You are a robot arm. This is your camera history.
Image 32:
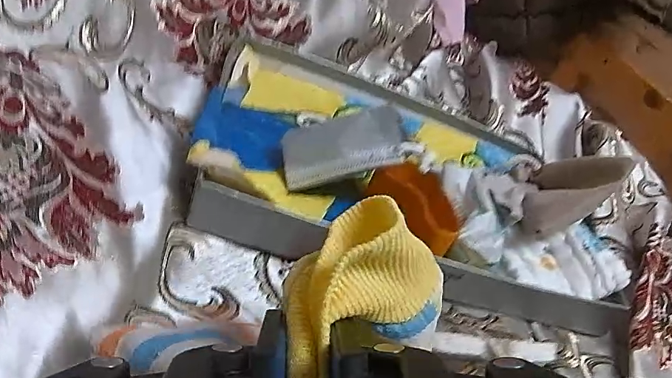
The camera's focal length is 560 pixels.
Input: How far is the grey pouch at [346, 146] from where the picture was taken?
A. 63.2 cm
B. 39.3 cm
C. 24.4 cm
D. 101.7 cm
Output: B
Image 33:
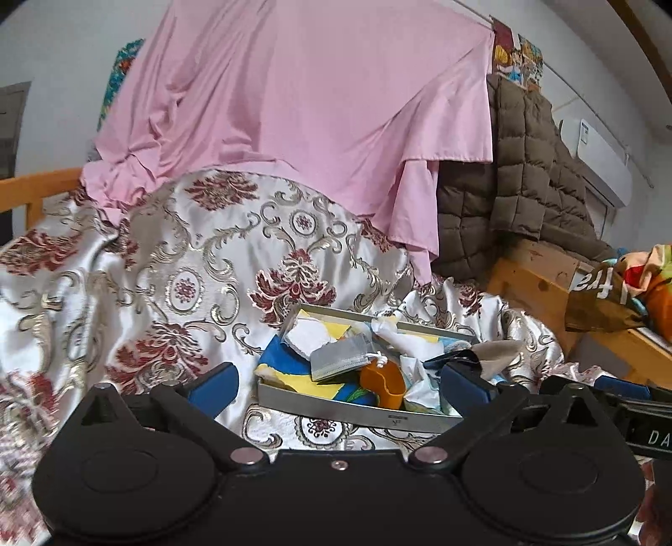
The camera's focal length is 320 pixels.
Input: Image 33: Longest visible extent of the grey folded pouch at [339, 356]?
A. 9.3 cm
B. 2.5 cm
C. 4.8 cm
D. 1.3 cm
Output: A
